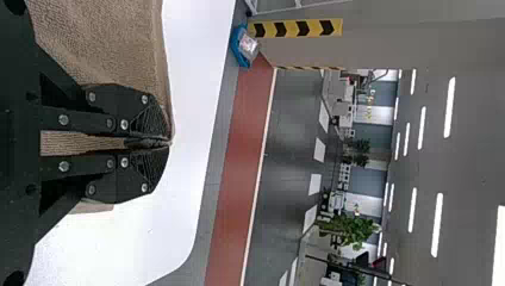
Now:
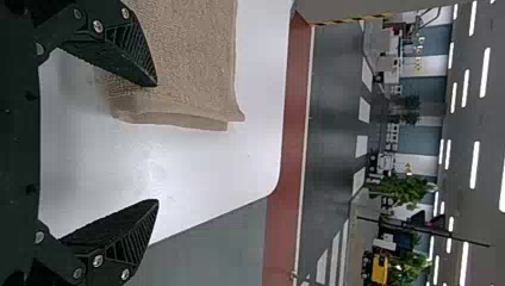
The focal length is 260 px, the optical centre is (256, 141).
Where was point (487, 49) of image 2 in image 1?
[424, 107]
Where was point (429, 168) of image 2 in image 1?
[375, 209]
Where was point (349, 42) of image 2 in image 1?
[310, 86]
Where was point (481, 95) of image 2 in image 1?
[419, 147]
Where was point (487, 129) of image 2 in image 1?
[423, 177]
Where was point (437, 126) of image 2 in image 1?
[383, 170]
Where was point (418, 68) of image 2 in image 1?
[369, 116]
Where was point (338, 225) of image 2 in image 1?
[287, 264]
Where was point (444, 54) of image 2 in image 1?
[391, 106]
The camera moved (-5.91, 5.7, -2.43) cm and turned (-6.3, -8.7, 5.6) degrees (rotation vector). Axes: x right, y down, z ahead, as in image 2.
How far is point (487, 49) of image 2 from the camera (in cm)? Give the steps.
In image 1: (424, 107)
Lens distortion: small
Corrected for the turn = (424, 107) rotated by (6.3, 8.7, -5.6) degrees = (486, 50)
Disparity in x = 486 − 487 = -1 px, too small to triangulate
Depth by eye ≈ 682.8 cm
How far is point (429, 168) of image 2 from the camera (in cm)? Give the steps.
In image 1: (375, 209)
Lens distortion: small
Corrected for the turn = (375, 209) rotated by (6.3, 8.7, -5.6) degrees = (429, 169)
Disparity in y = 169 − 168 = 1 px, too small to triangulate
Depth by eye ≈ 1237.0 cm
